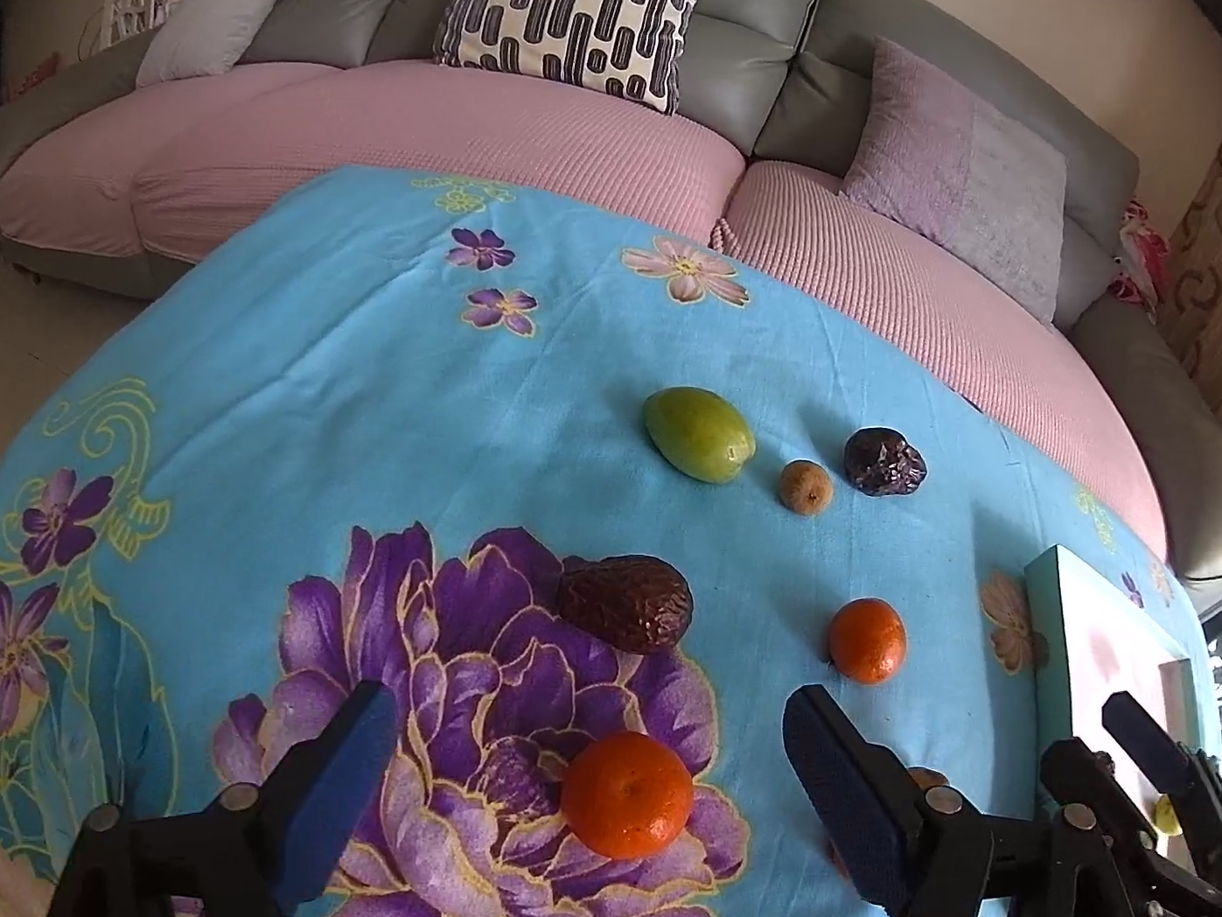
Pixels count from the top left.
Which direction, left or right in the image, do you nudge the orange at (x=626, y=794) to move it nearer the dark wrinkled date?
Right.
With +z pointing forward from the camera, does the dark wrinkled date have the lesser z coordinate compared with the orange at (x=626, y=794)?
No.
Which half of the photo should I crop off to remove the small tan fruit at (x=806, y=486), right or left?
Right.
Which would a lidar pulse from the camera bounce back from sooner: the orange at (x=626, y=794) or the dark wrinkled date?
The orange.
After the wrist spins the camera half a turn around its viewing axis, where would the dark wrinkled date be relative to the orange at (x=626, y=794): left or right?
Left.
